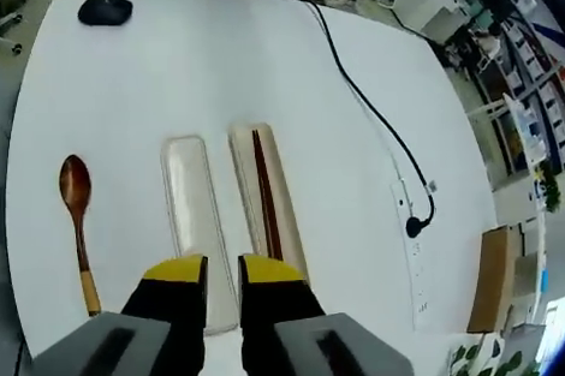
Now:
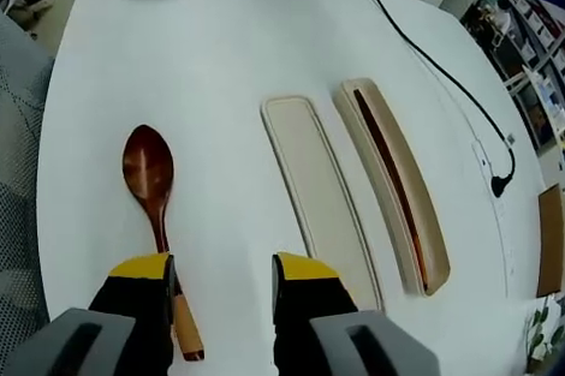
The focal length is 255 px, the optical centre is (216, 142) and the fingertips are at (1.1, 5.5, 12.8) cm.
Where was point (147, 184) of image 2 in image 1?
[72, 198]
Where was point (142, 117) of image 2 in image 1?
[75, 144]
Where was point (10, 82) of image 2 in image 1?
out of view
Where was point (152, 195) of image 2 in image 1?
[74, 207]
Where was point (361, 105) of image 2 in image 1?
[256, 145]
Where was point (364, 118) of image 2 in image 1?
[255, 157]
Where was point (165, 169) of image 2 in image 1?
[84, 192]
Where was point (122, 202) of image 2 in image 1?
[58, 206]
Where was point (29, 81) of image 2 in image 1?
[3, 100]
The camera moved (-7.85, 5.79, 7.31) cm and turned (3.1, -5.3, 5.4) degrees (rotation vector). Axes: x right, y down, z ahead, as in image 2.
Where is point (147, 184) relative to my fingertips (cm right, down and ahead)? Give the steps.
In image 1: (72, 198)
Lens distortion: too large to triangulate
Depth by eye ≈ 18.5 cm
Right of the camera ≈ -5.2 cm
Down from the camera ≈ 3.1 cm
From the fingertips = (right, down, depth) - fingertips = (-5.2, 3.1, 18.5) - (1.1, 5.5, 12.8) = (-6.3, -2.4, 5.7) cm
Between the fingers? no
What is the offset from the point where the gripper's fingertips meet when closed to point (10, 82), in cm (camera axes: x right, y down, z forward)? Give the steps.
In image 1: out of view, so can't triangulate
Depth by eye ≈ 19.2 cm
Right of the camera ≈ -21.3 cm
Down from the camera ≈ -6.2 cm
From the fingertips = (right, down, depth) - fingertips = (-21.3, -6.2, 19.2) - (1.1, 5.5, 12.8) = (-22.4, -11.7, 6.4) cm
Between the fingers? no
